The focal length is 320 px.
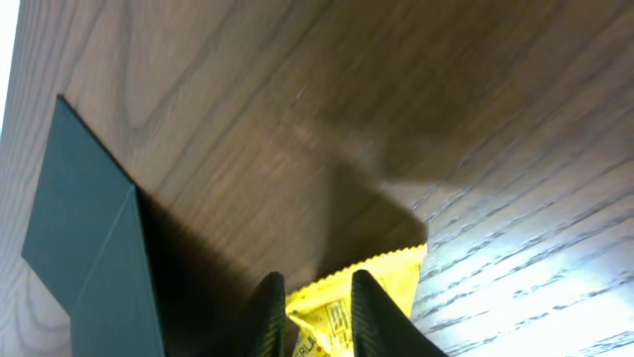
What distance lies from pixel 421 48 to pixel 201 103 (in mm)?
98

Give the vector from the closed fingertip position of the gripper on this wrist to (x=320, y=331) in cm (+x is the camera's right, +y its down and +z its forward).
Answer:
(0.3, 2.2, 2.4)

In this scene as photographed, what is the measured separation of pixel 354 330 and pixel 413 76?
0.080m

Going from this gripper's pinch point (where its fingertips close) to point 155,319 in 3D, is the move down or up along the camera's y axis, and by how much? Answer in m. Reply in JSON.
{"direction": "down", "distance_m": 0.034}

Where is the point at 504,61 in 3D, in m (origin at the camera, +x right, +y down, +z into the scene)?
(0.055, -0.033, 0.093)

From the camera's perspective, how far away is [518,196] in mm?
101

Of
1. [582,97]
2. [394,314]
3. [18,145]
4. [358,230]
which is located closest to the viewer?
[394,314]

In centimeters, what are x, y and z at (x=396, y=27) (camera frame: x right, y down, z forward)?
(2.6, -4.8, 10.2)

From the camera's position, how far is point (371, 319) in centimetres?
6.6

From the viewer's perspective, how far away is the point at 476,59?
95 millimetres

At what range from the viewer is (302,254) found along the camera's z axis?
14.8cm

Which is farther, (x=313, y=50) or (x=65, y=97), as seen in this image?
(x=65, y=97)

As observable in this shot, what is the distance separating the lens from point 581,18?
8.2cm

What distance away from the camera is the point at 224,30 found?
131 millimetres

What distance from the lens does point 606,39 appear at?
0.268 feet

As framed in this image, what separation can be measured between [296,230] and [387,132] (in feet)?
0.202

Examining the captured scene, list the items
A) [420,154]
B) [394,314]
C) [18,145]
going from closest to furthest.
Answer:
[394,314], [420,154], [18,145]

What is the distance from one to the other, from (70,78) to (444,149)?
0.685 ft

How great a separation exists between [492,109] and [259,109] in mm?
87

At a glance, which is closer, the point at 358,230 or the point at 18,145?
the point at 358,230

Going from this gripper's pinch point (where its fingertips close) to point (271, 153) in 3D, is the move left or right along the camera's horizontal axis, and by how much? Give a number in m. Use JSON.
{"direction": "left", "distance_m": 0.018}

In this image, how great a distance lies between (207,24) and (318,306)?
0.401 ft

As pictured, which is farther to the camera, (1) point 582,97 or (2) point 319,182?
(2) point 319,182

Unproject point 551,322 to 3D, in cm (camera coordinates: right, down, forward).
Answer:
(8.1, 5.0, 10.8)

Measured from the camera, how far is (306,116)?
0.126 meters

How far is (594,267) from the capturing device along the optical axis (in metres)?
0.098

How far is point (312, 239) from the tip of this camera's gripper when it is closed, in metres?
0.049
